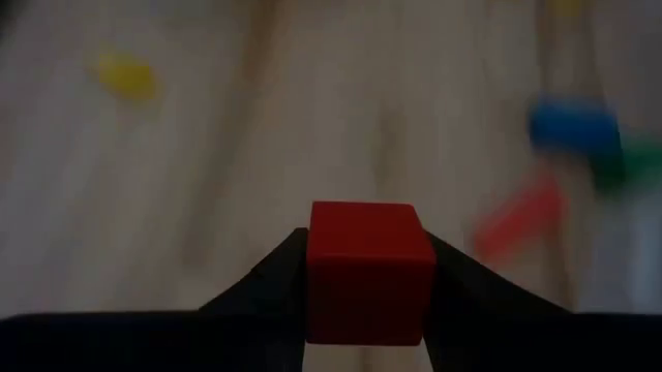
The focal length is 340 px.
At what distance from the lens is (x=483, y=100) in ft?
0.919

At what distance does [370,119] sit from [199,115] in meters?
0.146

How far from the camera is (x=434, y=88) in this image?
286 millimetres

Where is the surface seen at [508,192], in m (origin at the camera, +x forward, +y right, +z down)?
(0.251, 0.132, 0.003)

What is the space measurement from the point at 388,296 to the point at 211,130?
23.9 cm

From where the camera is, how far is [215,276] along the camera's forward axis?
237 millimetres

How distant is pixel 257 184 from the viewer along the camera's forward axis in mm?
260

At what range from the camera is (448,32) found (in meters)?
0.307

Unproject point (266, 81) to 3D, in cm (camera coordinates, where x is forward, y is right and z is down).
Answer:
(29.5, -5.9, -9.5)

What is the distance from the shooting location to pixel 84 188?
26.4 cm

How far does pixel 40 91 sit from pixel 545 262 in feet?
1.449

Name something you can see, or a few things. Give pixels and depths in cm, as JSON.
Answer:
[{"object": "small red cube", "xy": [369, 271], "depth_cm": 8.1}]

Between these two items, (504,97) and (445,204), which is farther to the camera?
(504,97)

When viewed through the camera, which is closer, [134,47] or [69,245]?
[69,245]

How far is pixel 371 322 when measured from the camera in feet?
0.287

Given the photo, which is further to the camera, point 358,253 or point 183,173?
point 183,173

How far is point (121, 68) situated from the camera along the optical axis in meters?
0.305

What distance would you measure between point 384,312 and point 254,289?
3.6 centimetres
